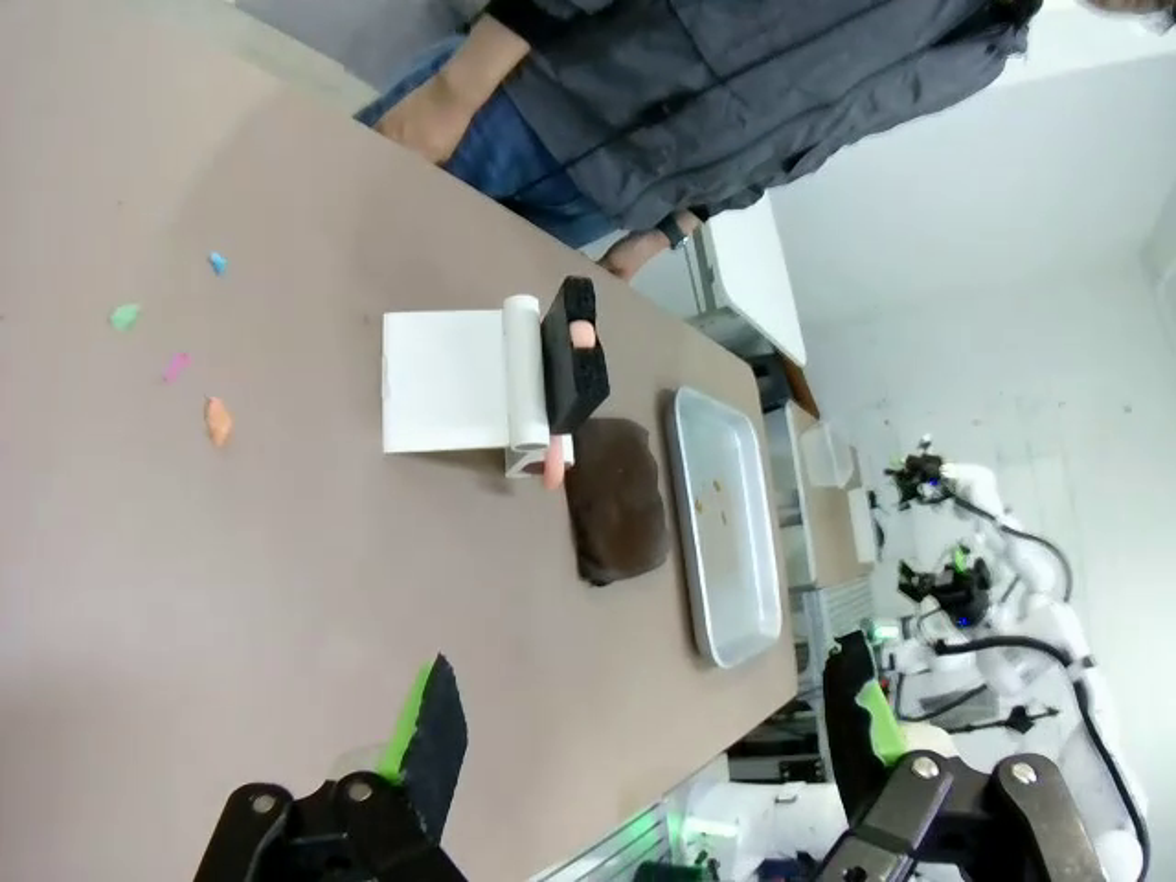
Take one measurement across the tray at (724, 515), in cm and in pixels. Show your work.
Physical size ≈ 36.0 cm
Opposite edges: (708, 397), (744, 659)
Size in the image = √((744 − 708)² + (659 − 397)²) = 264 px
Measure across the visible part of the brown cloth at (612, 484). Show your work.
Physical size ≈ 16.0 cm
Opposite edges: (602, 419), (628, 577)
Size in the image = √((628 − 602)² + (577 − 419)²) = 160 px
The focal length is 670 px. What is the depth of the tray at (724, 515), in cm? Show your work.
Depth = focal length × physical size / size in the image = 670 × 36.0 / 264 = 91.4 cm
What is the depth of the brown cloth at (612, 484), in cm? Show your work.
Depth = focal length × physical size / size in the image = 670 × 16.0 / 160 = 67.0 cm
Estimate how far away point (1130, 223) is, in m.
2.489
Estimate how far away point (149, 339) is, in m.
0.301
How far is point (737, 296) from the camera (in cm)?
125.6
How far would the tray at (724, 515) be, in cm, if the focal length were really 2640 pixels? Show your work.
Depth = focal length × physical size / size in the image = 2640 × 36.0 / 264 = 360.0 cm
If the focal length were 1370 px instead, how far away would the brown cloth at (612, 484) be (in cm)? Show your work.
Depth = focal length × physical size / size in the image = 1370 × 16.0 / 160 = 137.0 cm
